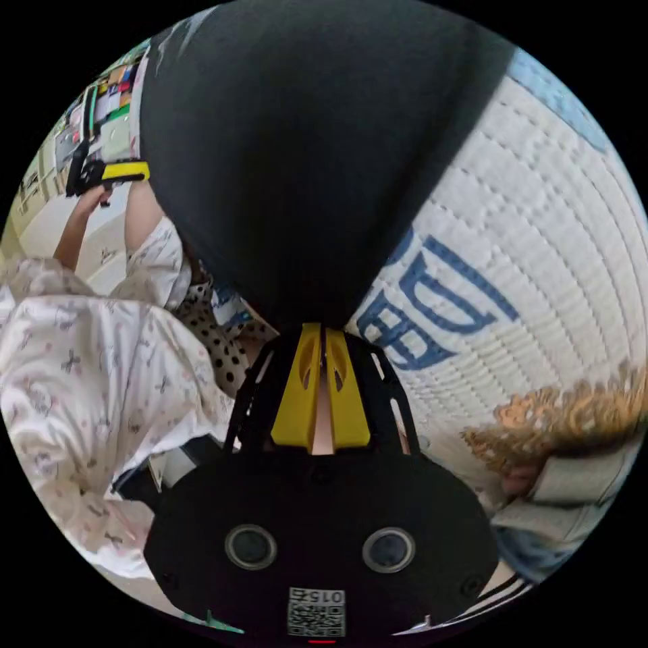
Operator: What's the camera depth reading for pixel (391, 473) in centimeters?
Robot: 4 cm
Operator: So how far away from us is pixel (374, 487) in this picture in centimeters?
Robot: 4 cm
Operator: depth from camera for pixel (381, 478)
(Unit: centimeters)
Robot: 4 cm
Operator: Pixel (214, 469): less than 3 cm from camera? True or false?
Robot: false
